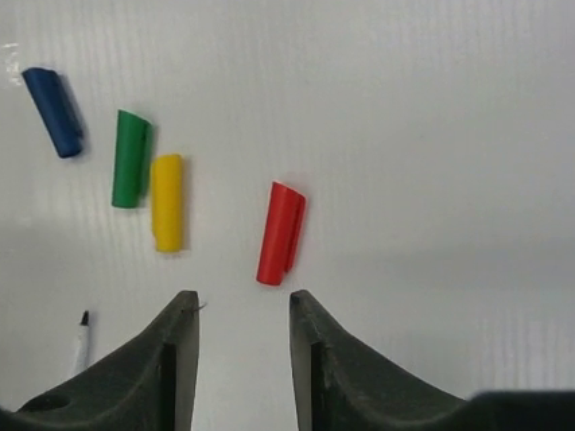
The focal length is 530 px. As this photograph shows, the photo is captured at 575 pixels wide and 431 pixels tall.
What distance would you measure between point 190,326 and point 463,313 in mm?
134

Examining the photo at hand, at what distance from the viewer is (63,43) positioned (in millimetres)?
235

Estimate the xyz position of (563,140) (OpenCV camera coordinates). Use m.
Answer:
(0.103, -0.028, 0.207)

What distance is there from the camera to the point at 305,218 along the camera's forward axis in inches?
8.73

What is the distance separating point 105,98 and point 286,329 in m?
0.129

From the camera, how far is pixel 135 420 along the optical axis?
6.3 cm

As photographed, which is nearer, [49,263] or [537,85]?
[537,85]

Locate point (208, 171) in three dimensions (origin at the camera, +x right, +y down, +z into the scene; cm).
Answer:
(-3.4, -1.9, 22.7)

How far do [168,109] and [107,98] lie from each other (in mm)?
30

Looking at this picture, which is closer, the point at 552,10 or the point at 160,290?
the point at 552,10

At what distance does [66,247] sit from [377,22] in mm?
166

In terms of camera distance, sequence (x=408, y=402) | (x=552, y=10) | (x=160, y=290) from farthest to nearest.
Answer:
(x=160, y=290), (x=552, y=10), (x=408, y=402)

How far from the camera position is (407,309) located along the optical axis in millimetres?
217

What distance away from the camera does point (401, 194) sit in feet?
0.709

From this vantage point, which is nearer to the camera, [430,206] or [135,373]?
[135,373]

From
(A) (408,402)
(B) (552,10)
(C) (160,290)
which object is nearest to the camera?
(A) (408,402)

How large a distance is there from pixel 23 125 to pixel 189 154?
8.2cm

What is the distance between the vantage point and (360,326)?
22.0cm

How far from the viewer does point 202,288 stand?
229 millimetres

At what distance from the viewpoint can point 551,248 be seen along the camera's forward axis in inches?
8.23

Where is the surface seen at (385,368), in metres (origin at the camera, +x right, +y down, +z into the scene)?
(0.017, 0.026, 0.090)

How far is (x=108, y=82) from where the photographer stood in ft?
0.762

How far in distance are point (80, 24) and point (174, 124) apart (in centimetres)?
6.3
